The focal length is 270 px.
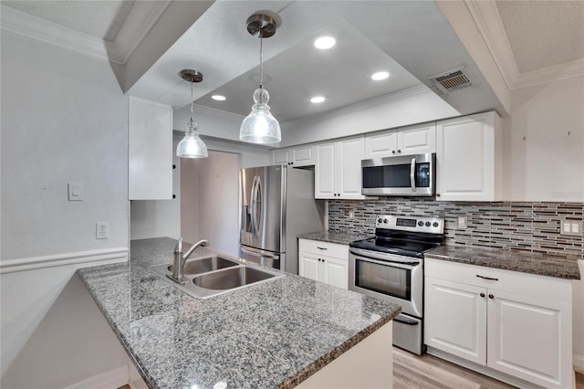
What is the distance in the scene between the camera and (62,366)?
1.72m

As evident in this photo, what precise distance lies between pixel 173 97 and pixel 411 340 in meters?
2.77

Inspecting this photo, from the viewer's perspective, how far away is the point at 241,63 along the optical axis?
1508 millimetres

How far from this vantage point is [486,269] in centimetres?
197

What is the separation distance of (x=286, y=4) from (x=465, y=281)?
86.7 inches

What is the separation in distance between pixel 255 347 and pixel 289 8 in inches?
49.3

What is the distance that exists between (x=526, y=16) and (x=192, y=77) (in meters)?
2.04

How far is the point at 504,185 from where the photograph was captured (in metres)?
2.36

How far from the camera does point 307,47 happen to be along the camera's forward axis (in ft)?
5.96

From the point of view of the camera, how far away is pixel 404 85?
246 cm

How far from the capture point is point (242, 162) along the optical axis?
380cm

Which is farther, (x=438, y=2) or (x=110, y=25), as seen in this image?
(x=110, y=25)

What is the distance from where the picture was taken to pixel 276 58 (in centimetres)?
195

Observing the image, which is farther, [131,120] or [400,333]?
[400,333]

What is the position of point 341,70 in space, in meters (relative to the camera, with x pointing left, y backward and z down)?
(-0.40, -2.15, -1.00)

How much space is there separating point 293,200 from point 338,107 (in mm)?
1203

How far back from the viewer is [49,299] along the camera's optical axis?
1.69 m

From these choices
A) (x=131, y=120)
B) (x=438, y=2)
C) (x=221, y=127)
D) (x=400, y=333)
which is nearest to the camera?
(x=438, y=2)

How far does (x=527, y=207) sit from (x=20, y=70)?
376cm

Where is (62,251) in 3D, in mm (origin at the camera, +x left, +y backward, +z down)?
(1474, -1717, 366)

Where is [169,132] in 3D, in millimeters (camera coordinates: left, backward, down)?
(1002, -2184, -503)

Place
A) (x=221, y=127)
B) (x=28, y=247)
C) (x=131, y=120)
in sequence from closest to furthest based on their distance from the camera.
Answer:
(x=28, y=247) < (x=131, y=120) < (x=221, y=127)

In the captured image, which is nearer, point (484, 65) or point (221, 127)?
point (484, 65)
